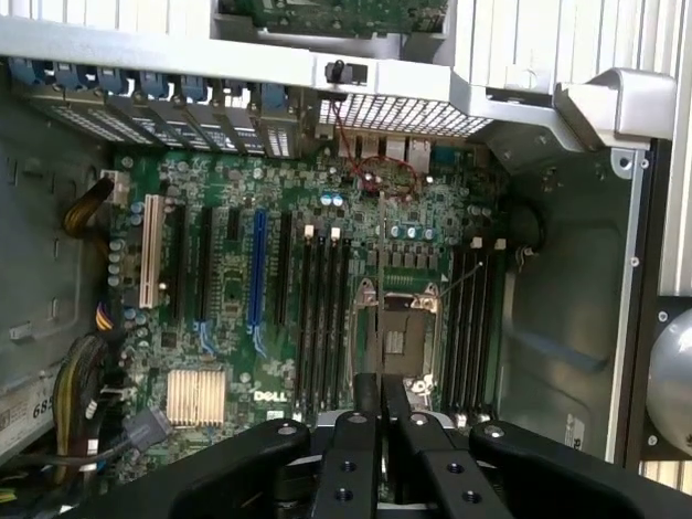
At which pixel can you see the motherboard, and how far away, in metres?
(311, 295), 0.357 metres

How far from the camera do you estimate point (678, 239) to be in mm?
406

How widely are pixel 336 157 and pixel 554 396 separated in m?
0.24

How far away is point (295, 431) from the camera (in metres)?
0.10

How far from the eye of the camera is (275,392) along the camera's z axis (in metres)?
0.36

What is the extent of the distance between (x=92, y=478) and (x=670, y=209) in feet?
1.78

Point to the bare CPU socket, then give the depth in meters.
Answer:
(397, 331), 0.368 meters

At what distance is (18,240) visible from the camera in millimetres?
244

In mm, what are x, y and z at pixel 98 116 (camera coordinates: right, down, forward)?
(-148, -86, 258)

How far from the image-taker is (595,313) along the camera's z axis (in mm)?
258

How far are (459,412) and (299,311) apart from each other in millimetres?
165

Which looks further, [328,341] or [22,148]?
[328,341]

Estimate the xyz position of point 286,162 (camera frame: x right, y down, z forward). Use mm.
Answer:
(-48, -78, 353)

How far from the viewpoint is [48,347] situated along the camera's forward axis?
11.04 inches

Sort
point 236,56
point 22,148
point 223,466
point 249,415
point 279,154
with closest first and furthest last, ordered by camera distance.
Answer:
point 223,466
point 236,56
point 22,148
point 279,154
point 249,415

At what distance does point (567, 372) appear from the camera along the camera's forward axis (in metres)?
0.28

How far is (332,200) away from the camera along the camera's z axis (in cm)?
35.6

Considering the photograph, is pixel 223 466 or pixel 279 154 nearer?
pixel 223 466

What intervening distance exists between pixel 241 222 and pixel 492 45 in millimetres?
271
